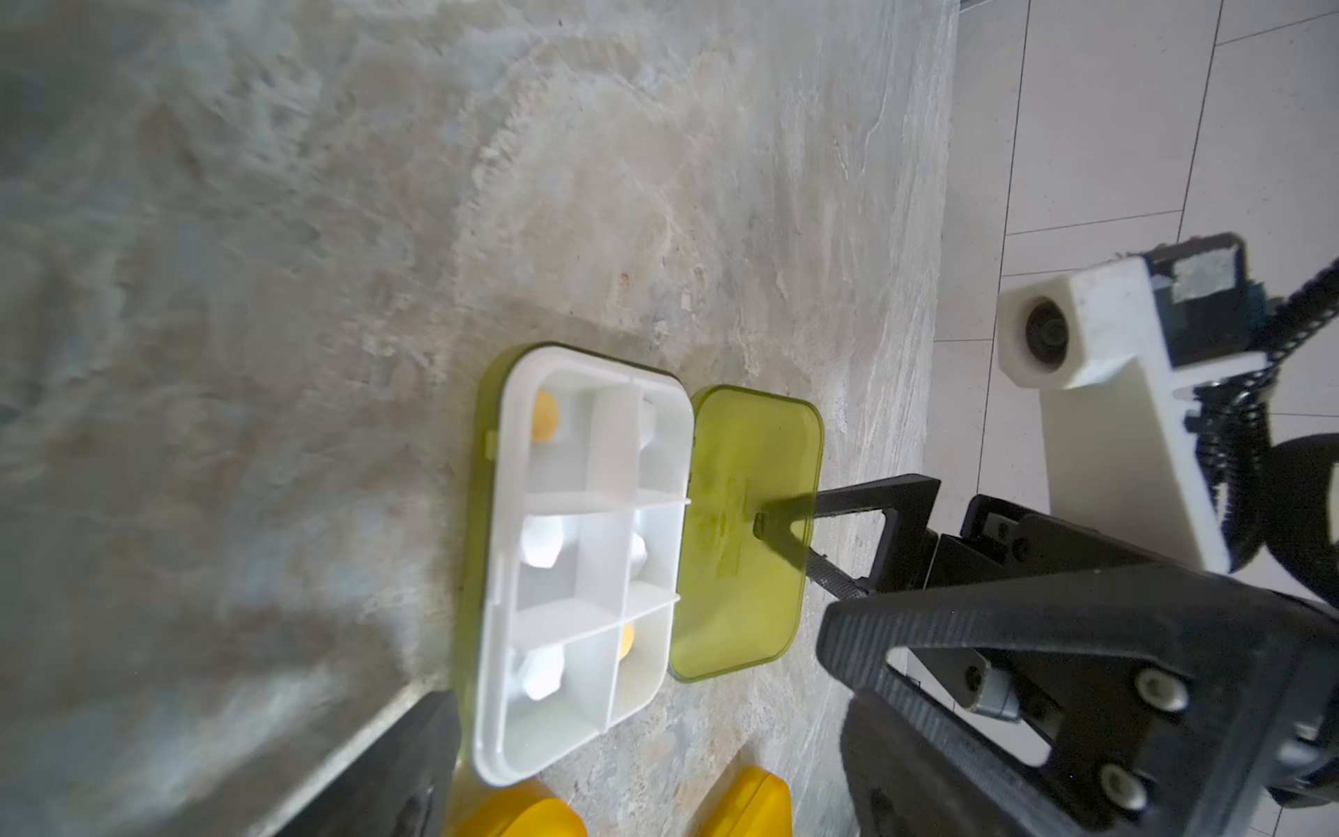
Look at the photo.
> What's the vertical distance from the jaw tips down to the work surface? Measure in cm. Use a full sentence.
To bring its tips level with the work surface, the hand must descend 3.6 cm.
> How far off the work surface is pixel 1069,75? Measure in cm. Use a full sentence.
Pixel 1069,75 is 7.9 cm above the work surface.
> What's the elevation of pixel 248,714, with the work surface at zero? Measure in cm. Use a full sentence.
Measured up from the work surface, pixel 248,714 is at 0.0 cm.
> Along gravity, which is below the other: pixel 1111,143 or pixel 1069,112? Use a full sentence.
Of pixel 1111,143 and pixel 1069,112, pixel 1069,112 is lower.
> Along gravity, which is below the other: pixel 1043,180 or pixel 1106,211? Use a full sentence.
The one that's lower is pixel 1043,180.
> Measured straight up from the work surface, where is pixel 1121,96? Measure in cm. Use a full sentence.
Pixel 1121,96 is 11.5 cm above the work surface.
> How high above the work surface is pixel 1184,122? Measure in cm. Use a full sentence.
Relative to the work surface, the height of pixel 1184,122 is 15.4 cm.
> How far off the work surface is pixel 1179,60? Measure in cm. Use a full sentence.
Pixel 1179,60 is 14.5 cm above the work surface.
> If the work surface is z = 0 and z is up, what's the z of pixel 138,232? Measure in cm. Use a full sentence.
Measured up from the work surface, pixel 138,232 is at 0.0 cm.
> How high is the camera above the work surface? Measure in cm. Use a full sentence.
The camera is 9.3 cm above the work surface.
